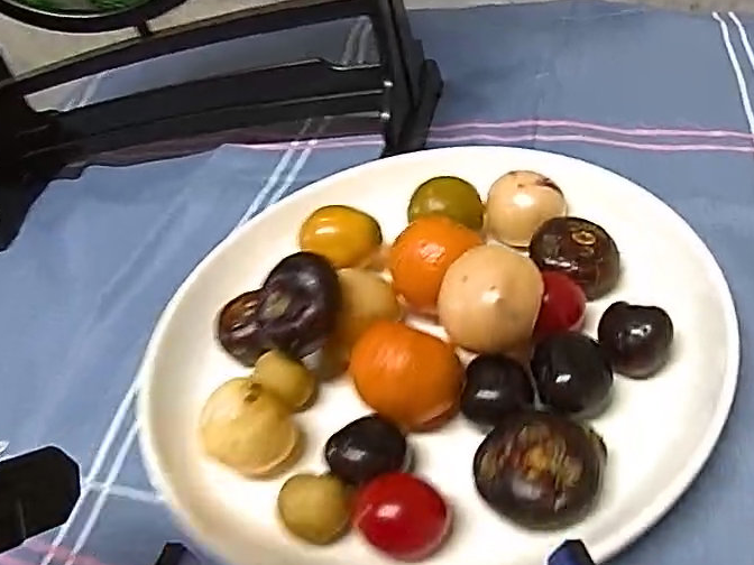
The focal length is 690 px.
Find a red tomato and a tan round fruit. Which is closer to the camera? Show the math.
Red tomato: at (402, 516), depth ≈ 23.1 cm
Tan round fruit: at (489, 298), depth ≈ 25.9 cm
Comparison: 23.1 < 25.9
Closer: red tomato
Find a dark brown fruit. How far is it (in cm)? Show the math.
Position in the image: (570, 247)
Endpoints: (539, 227), (617, 277)
Span in pixels = √((617 − 539)² + (277 − 227)²) = 93 px
True span ≈ 4.3 cm
Distance = focal length × true span ÷ span in pixels = 690 × 4.3 ÷ 93 = 31.9 cm
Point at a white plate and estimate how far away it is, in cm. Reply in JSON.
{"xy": [664, 424], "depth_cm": 24.6}
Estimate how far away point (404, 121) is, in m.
0.403
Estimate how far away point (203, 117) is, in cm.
46.0
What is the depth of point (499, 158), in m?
0.350
